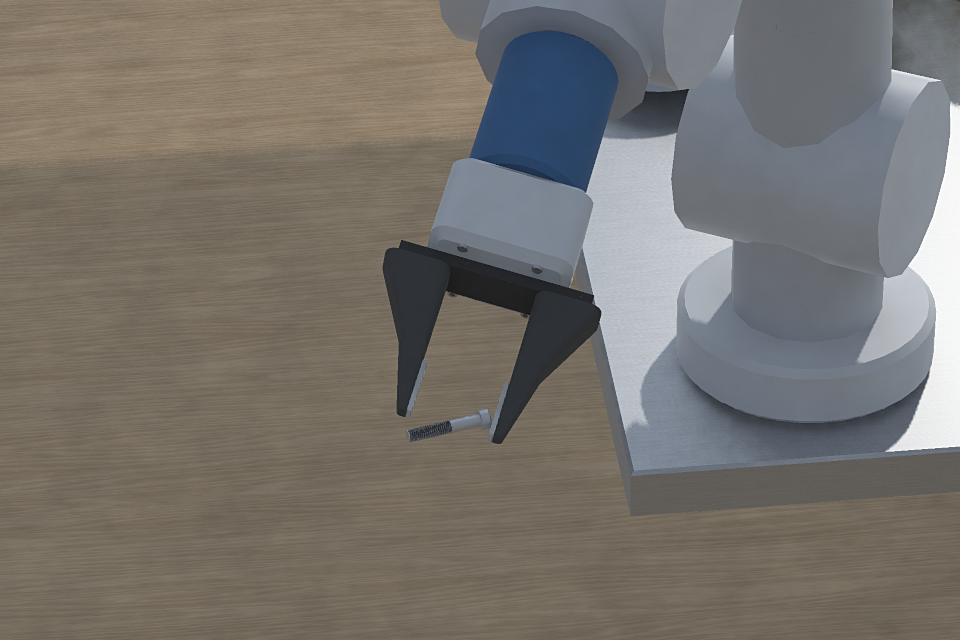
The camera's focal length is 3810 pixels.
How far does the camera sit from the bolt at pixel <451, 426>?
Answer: Roughly 1.64 metres
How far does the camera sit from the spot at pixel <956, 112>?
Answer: Roughly 2.29 metres
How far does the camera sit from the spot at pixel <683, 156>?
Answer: Roughly 1.99 metres
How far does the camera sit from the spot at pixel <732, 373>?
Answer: Roughly 2.03 metres
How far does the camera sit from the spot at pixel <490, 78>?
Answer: Roughly 1.78 metres
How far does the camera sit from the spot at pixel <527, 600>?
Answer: Roughly 3.05 metres
